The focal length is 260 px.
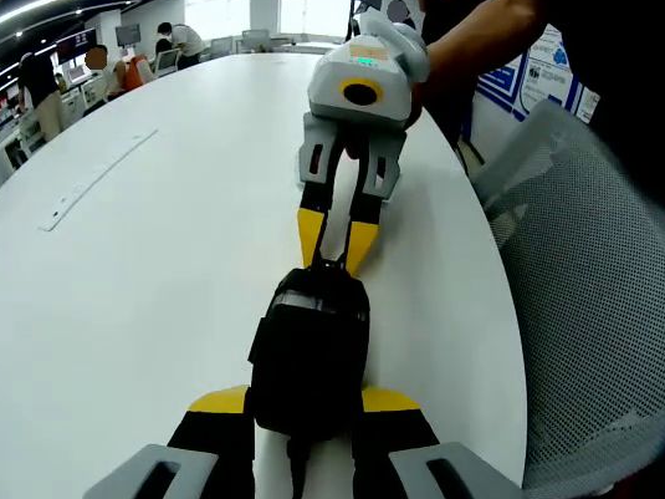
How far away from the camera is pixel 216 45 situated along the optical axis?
8.289 ft

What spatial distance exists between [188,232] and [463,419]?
293mm

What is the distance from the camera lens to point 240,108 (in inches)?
18.75

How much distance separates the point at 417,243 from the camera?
0.829 ft

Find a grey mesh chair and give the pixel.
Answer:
[604,317]

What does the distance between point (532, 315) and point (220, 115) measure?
0.609m

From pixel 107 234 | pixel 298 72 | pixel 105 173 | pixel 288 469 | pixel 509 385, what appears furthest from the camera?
pixel 298 72

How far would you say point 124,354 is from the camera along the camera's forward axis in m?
0.147

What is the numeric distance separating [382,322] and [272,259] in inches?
4.16

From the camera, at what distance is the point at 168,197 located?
0.884 feet

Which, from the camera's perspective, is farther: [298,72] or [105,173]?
[298,72]

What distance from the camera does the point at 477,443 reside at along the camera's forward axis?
13.1 centimetres

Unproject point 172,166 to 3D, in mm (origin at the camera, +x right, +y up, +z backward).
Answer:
(-229, 123, -316)

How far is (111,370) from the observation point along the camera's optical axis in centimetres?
13.5

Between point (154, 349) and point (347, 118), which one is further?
point (347, 118)

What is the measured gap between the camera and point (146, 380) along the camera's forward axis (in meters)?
0.139

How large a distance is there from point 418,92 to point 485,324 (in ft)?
0.785

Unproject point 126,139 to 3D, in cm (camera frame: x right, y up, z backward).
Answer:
(-42.7, 23.6, -39.1)
